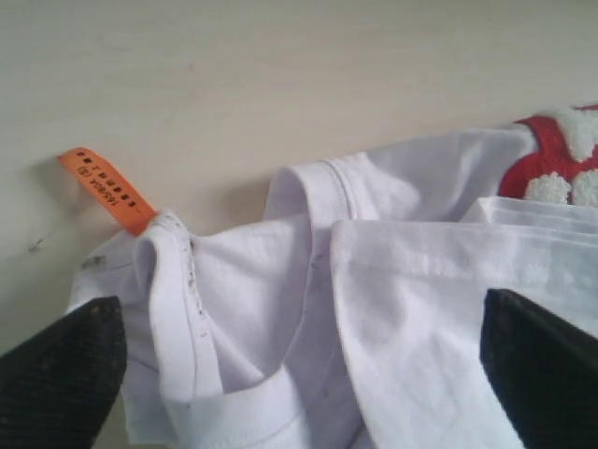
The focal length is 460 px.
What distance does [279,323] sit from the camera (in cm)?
19.8

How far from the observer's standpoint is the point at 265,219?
0.21 metres

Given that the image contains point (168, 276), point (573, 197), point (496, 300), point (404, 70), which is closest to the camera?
point (496, 300)

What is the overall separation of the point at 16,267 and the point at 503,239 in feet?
0.66

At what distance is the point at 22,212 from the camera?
0.648 feet

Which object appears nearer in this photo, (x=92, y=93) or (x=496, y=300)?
(x=496, y=300)

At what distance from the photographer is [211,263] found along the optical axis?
186 millimetres

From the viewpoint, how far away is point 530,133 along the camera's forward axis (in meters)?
0.20

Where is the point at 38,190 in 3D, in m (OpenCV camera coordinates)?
(-0.112, -0.006, 0.201)

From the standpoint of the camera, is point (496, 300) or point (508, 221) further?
point (508, 221)

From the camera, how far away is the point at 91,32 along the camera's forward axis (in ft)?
0.74

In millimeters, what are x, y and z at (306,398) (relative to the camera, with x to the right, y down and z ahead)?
(4, 74, 176)

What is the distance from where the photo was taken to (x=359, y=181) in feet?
0.67

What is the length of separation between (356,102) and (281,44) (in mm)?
49

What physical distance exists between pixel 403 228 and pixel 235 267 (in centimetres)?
7.1

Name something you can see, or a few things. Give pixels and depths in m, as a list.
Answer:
- ribbed collar (234, 412): 0.156 m
- small orange tag (107, 190): 0.194 m

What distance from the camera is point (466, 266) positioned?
18.7 cm

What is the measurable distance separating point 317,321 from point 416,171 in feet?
0.28
